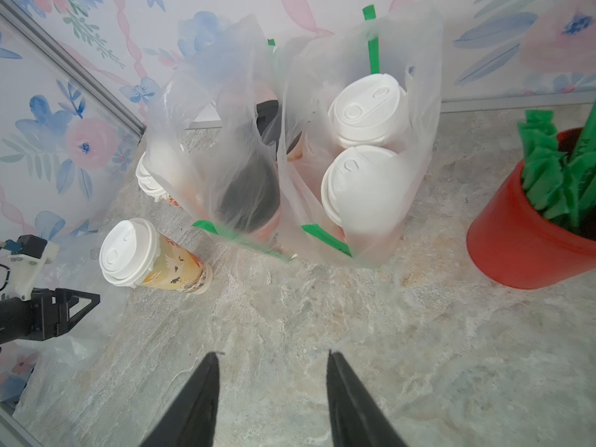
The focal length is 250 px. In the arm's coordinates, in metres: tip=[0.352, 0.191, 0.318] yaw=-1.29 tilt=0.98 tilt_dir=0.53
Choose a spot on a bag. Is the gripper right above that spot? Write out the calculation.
Bag: pixel (344, 66)
Where the gripper would land: (354, 362)
Error right in the picture ≈ 0.044 m (measured in the arm's xy plane; from this camera angle, the point appears left of the landing spot)
Error up in the picture ≈ 0.264 m
Picture right, in the arm's axes = (cos(yaw), sin(yaw)) = (cos(-1.29), sin(-1.29)) = (0.277, -0.961)
Picture up, in the arm's axes = (-sin(yaw), cos(yaw)) = (0.961, 0.277)
Move = error right * picture right + error up * picture up = 0.044 * (0.277, -0.961) + 0.264 * (0.961, 0.277) = (0.266, 0.031) m
Target = tip + move = (0.352, 0.191) + (0.266, 0.031) = (0.618, 0.222) m
Length of the move = sqrt(0.266^2 + 0.031^2) = 0.268 m
Lined up (within 0.02 m)? 0.268 >= 0.02, so no
